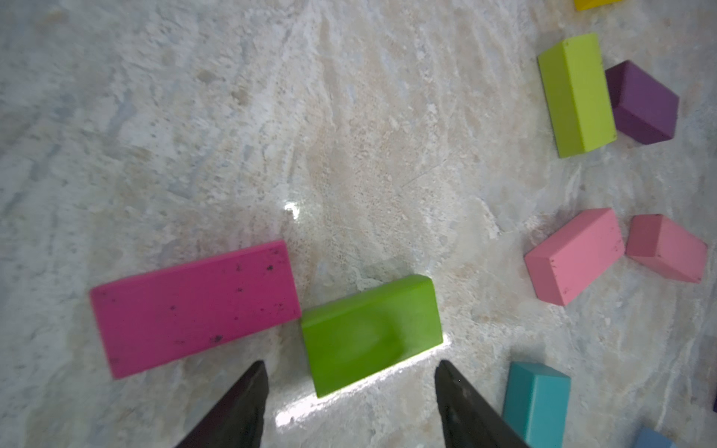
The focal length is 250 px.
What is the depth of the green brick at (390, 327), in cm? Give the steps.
True size ≈ 5.9 cm
Endpoints: (308, 355), (438, 312)
Size in pixels = √((438 − 308)² + (355 − 312)²) = 137 px
Depth = focal length × true size ÷ size in pixels = 250 × 5.9 ÷ 137 = 10.8 cm
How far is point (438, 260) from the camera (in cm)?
13.1
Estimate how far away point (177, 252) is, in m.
0.096
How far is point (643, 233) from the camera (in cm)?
17.3
